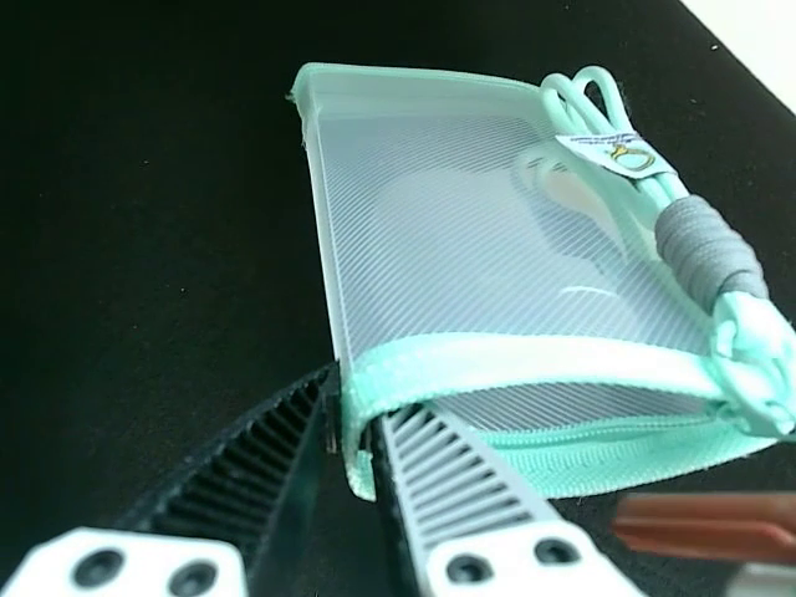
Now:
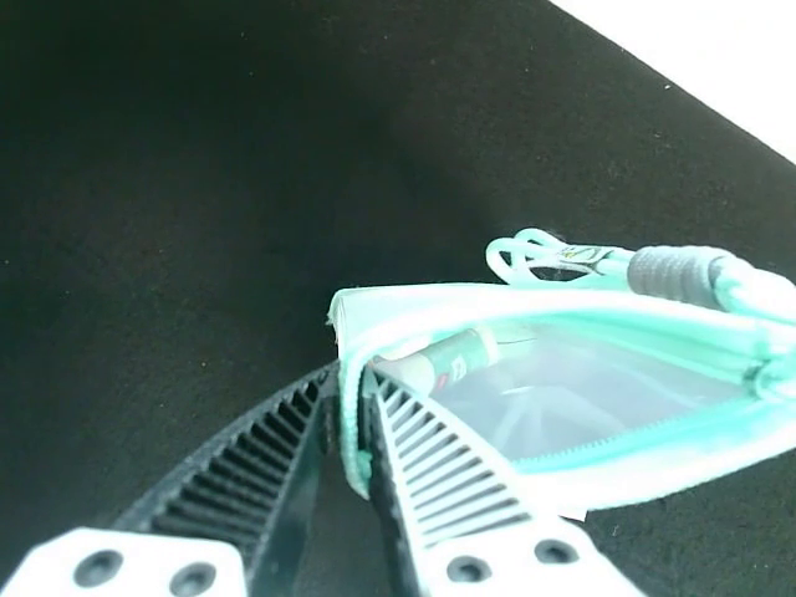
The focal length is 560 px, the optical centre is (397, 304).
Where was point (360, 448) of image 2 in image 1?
on the gripper
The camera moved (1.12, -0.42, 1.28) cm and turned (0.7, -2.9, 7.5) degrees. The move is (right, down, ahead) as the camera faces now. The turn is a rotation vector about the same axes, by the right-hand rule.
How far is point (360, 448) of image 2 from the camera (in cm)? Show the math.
Same point in image 1: it moves with the camera, so can't triangulate
Estimated depth ≈ 12.6 cm
